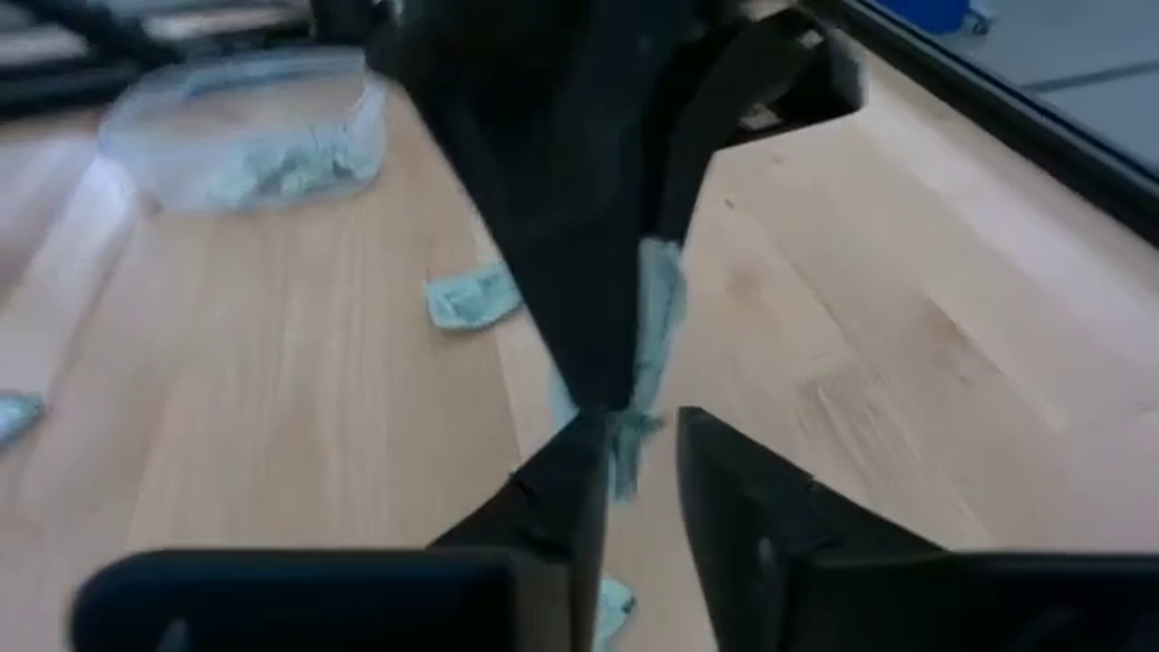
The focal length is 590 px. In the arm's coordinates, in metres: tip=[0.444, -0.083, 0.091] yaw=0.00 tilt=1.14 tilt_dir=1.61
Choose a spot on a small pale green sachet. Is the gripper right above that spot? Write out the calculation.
Small pale green sachet: at (656, 326)
Going straight down, the gripper lands at: (642, 617)
Gap right in the picture ≈ 0.005 m
Gap up in the picture ≈ 0.019 m
Picture right, in the arm's axes = (cos(yaw), sin(yaw)) = (cos(0.00), sin(0.00)) = (1.000, 0.000)
Picture up, in the arm's axes = (-sin(yaw), cos(yaw)) = (0.000, 1.000)
Move = gap right × picture right + gap up × picture up = 0.005 × (1.000, 0.000) + 0.019 × (0.000, 1.000) = (0.005, 0.019) m
New position = tip + move = (0.444, -0.083) + (0.005, 0.019) = (0.449, -0.064) m
Length of the move = √(0.005² + 0.019²) = 0.01965 m
Lined up (within 0.02 m)? 0.01965 < 0.02, so yes
